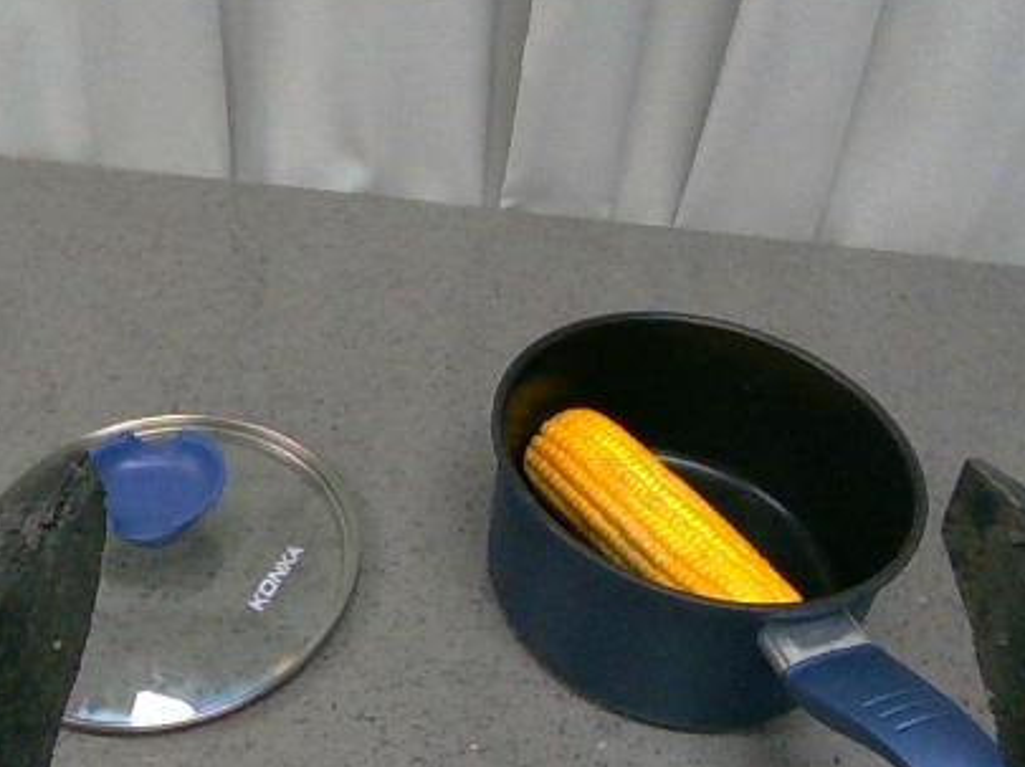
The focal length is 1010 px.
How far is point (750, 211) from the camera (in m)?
0.706
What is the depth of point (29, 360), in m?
0.553
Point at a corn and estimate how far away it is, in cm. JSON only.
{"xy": [618, 497], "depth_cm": 41.4}
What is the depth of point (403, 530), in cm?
46.4
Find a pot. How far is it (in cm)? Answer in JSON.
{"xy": [783, 441], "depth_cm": 47.2}
